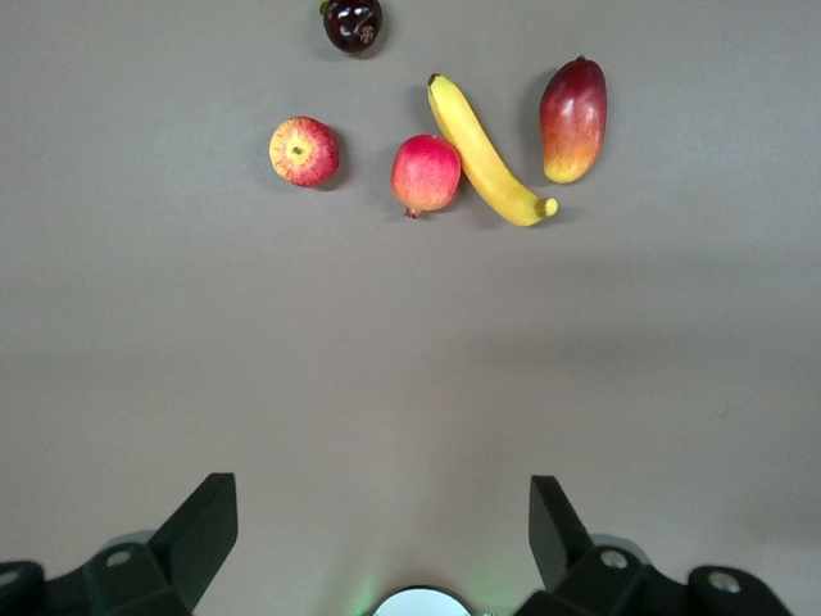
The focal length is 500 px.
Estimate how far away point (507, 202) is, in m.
0.52
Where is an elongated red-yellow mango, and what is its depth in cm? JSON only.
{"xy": [574, 118], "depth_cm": 49.7}
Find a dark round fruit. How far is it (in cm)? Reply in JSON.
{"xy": [353, 23], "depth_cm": 49.6}
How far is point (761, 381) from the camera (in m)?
0.60
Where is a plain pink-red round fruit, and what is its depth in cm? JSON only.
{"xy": [426, 173], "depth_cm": 50.2}
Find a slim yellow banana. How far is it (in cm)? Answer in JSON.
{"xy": [488, 153], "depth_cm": 52.8}
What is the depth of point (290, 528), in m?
0.69
